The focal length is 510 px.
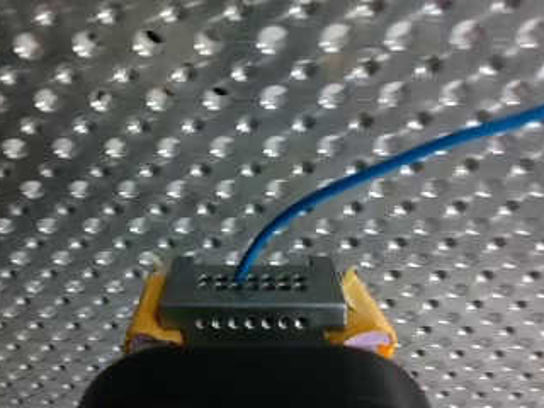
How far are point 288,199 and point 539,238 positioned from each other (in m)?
0.104

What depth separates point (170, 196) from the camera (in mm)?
205

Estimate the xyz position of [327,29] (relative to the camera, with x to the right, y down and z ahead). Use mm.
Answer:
(17, -54, 161)

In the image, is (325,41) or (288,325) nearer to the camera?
(288,325)

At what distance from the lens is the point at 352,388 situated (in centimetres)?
7.4

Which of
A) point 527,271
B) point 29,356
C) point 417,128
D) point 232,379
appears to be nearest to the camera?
point 232,379

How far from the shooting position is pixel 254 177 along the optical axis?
0.198 meters

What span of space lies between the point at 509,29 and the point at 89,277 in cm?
19.6

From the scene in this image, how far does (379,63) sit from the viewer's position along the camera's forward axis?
168mm

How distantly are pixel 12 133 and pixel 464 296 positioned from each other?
0.669ft

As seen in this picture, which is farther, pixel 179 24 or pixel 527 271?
pixel 527 271

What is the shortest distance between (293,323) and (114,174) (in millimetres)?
116

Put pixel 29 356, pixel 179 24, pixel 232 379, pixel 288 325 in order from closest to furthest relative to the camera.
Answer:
pixel 232 379 < pixel 288 325 < pixel 179 24 < pixel 29 356

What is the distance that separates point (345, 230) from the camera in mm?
215

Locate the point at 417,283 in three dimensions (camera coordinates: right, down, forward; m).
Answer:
(0.065, 0.036, 0.235)

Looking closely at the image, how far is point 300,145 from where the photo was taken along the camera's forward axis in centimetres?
18.8

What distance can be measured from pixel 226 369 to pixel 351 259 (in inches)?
6.13

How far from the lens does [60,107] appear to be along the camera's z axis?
18.0cm

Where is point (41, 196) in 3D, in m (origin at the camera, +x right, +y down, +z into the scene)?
(-0.095, -0.003, 0.206)

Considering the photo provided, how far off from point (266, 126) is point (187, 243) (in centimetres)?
6.8

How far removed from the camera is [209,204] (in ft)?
0.681

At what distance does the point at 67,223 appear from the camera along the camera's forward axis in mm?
216

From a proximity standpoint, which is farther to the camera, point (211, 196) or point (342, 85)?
point (211, 196)
